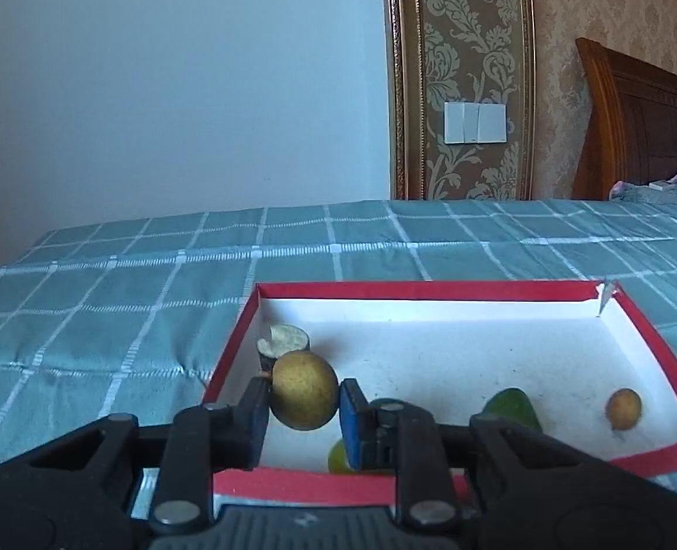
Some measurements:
### What's the distance between the small brown fruit at <624, 408> and the red box at <669, 356>? No need to be exact.
About 7 cm, straight-line.

### Range to the wooden headboard at <658, 117>? No need to be exact.
Roughly 107 cm.

### Give me the range from the camera to the yellow-brown round fruit at <304, 398>. No need to be exact.
It's 14 cm away.

### Is distance camera to the small brown fruit at <624, 408> smaller than 13 cm?
no

### Ranking the red box at <669, 356> and the spot at <488, 203> by distance from the camera, which comes out farther?
The spot at <488, 203> is the more distant one.

